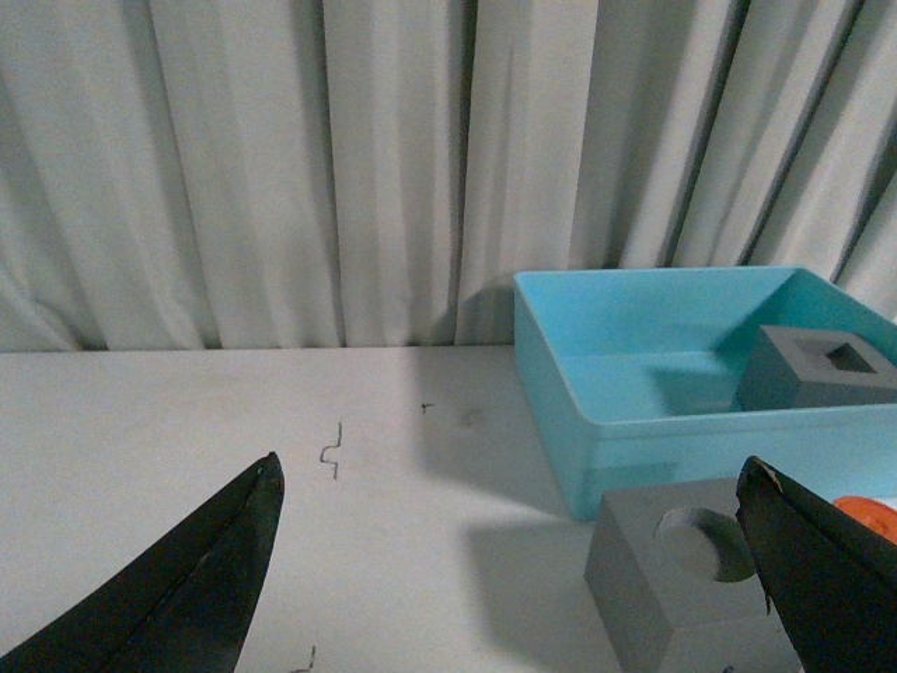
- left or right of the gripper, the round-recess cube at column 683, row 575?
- Right
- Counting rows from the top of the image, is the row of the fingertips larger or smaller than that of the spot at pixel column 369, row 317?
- Larger
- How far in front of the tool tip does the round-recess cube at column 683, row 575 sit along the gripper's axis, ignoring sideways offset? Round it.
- Around 11 cm
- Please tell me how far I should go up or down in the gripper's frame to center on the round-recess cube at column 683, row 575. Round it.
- 17 cm down
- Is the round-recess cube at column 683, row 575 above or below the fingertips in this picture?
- Below
